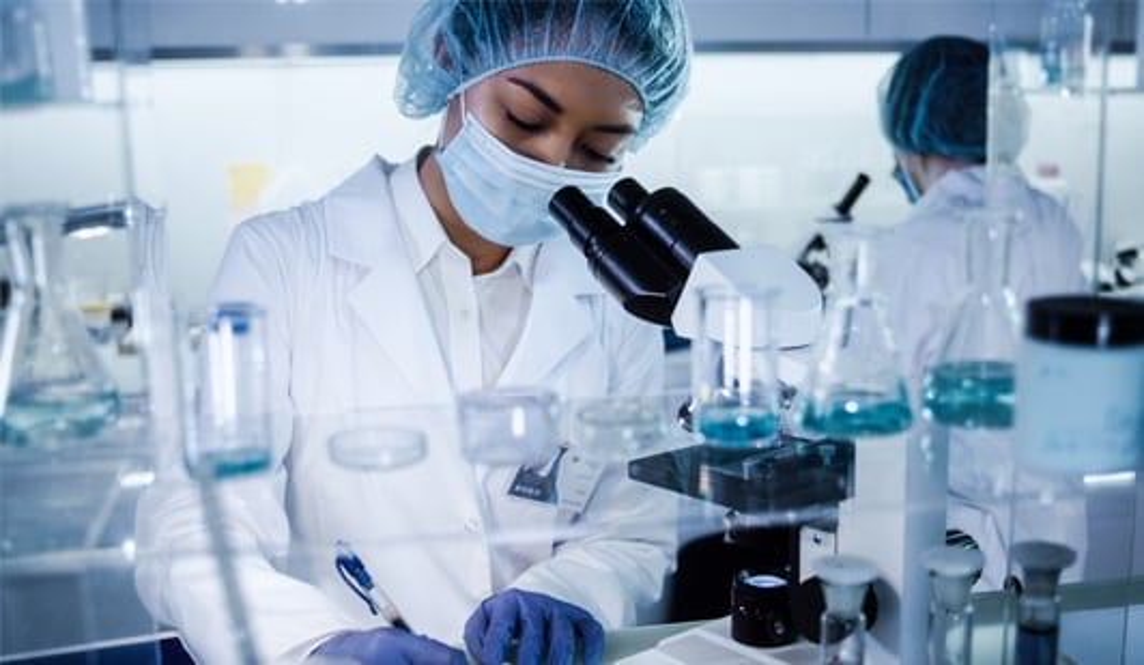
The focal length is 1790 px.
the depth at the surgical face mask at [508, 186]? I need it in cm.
It's about 157.4 centimeters away.
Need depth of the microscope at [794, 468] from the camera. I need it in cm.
118.3 centimeters or so.
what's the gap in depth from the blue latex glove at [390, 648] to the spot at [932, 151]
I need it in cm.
Just about 80.4 centimeters.
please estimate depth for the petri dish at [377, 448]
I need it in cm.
Somewhere near 118.7 centimeters.
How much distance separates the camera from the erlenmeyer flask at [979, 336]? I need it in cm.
It's about 114.3 centimeters away.
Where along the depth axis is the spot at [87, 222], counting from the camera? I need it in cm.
Maybe 108.5 centimeters.
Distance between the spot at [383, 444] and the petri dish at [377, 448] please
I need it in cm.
Somewhere around 0.6 centimeters.
